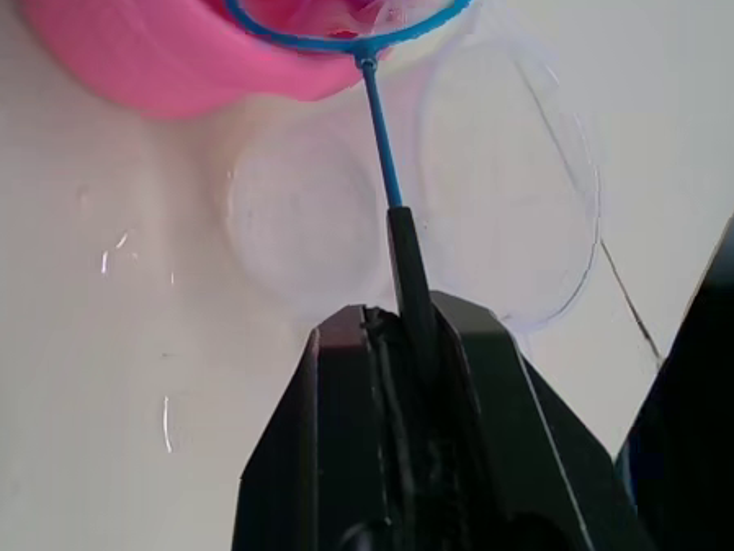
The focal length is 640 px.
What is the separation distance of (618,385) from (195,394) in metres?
0.29

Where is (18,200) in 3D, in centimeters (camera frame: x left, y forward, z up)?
(10.0, 18.1, 2.2)

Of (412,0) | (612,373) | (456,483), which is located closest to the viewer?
(456,483)

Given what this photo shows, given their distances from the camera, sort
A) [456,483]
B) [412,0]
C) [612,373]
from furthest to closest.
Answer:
[612,373] > [412,0] > [456,483]

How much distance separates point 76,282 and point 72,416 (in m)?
0.04

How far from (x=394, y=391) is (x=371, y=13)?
121mm

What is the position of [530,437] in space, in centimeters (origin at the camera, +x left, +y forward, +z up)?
(-1.6, 6.2, -1.6)

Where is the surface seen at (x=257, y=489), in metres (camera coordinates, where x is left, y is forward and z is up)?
(0.011, 0.062, -0.021)

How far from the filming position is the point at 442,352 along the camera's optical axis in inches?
2.97

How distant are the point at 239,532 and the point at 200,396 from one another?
16.3 centimetres

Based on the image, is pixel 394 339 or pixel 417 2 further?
pixel 417 2

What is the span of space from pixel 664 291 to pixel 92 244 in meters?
0.40

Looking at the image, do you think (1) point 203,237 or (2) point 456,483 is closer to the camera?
(2) point 456,483

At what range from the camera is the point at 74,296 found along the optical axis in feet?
0.62

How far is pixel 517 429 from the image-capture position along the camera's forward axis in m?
0.06

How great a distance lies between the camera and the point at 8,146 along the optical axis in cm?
17.8

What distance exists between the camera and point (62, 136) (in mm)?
188

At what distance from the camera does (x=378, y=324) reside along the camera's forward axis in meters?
0.08

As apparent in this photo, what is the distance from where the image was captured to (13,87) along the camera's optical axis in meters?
0.18

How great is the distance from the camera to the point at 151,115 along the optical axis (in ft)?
0.67

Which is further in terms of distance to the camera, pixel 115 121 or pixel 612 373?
pixel 612 373

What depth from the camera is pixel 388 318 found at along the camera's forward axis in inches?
3.36
